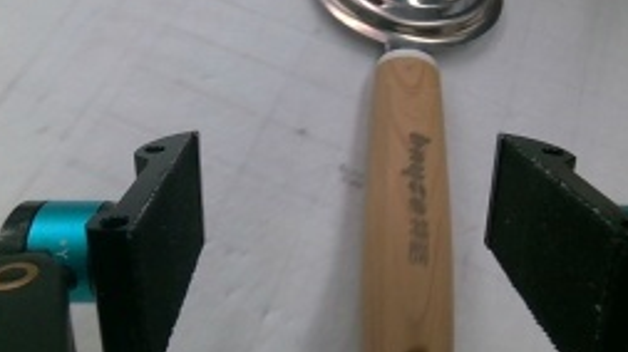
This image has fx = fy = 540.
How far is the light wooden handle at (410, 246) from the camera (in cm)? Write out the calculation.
True span ≈ 2.1 cm
Endpoints: (366, 246), (450, 246)
Span in pixels = 450 - 366 = 84 px
Distance from the camera = focal length * true span / span in pixels = 540 * 2.1 / 84 = 13.5 cm
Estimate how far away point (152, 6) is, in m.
0.20
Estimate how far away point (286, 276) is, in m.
0.15
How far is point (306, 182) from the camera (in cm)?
16.6
